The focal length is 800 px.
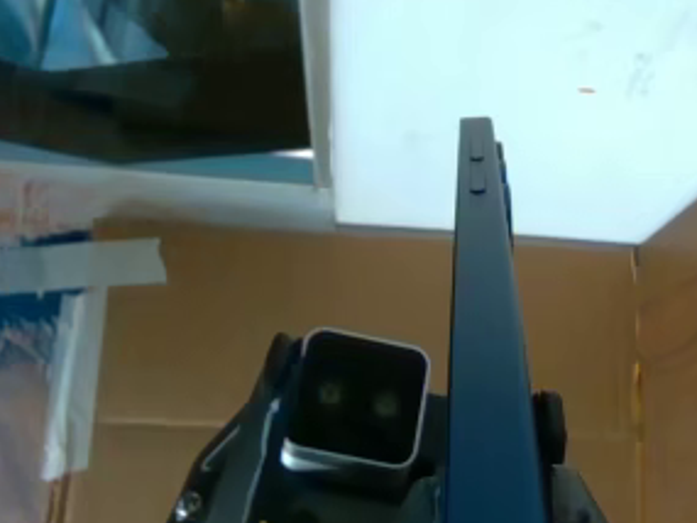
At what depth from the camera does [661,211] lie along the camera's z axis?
0.779 m

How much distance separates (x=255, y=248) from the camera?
87.1cm

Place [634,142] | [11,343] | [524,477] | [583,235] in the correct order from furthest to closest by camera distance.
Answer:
[583,235], [11,343], [634,142], [524,477]

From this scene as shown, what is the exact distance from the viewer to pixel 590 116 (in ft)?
1.968

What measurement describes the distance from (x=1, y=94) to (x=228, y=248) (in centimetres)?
26.0

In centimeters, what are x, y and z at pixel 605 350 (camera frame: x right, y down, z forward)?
(28.8, 10.0, 85.8)

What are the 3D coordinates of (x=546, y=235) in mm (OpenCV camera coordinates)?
(229, -29, 892)

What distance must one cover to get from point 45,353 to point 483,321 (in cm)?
78.5

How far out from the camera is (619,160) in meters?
0.670

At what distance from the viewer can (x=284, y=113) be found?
2.630 feet

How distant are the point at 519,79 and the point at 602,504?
487 mm

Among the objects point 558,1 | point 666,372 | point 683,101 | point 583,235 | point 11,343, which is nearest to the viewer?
point 558,1

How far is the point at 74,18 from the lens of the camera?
0.680 meters

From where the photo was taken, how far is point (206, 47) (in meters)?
0.700

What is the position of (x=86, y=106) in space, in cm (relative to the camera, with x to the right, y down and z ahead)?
(-25.4, -15.4, 83.2)

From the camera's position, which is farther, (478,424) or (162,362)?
(162,362)

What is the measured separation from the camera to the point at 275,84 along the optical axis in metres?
0.745

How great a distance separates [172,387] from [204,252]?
142 mm

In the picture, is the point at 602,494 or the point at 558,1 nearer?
the point at 558,1

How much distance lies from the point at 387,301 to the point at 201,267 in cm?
19.7

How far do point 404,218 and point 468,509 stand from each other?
31.36 inches

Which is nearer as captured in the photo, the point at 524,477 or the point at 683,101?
the point at 524,477

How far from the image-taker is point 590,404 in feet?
2.757
